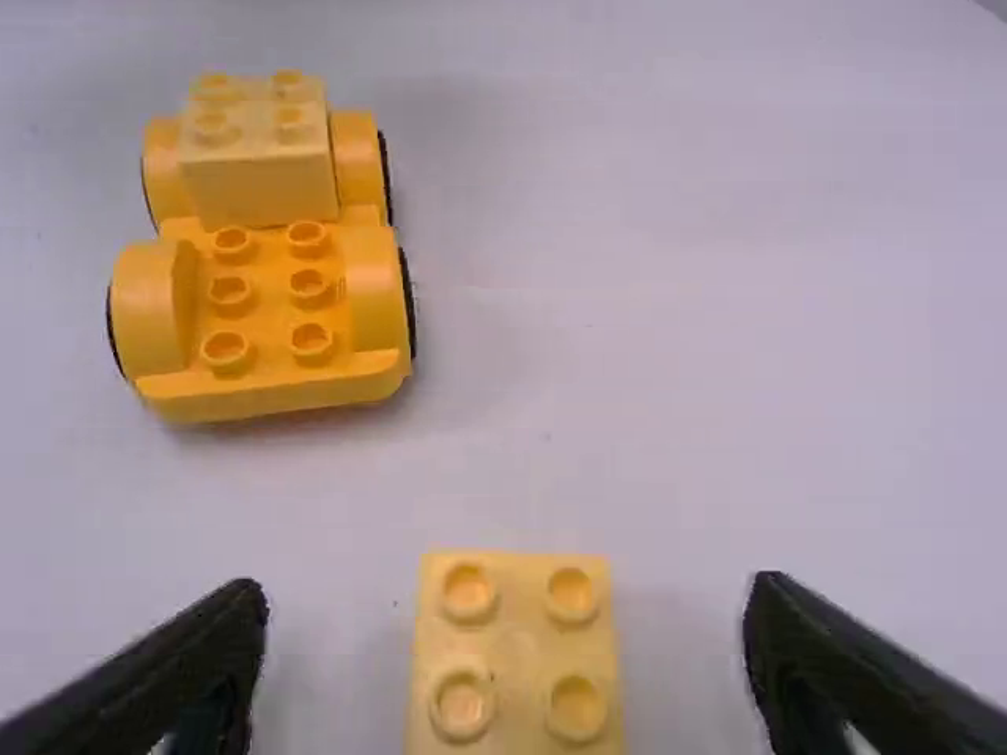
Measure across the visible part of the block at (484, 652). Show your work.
Real size ≈ 3.2 cm
Edge pixels: (413, 652), (616, 652)
Size in pixels = 616 - 413 = 203 px
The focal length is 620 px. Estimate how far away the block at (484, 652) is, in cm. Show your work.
Depth = focal length · real size / size in pixels = 620 · 3.2 / 203 = 9.8 cm
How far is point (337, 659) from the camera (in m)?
0.11
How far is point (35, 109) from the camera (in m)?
0.20
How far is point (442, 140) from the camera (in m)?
0.21
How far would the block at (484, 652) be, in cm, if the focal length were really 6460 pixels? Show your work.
Depth = focal length · real size / size in pixels = 6460 · 3.2 / 203 = 101.8 cm
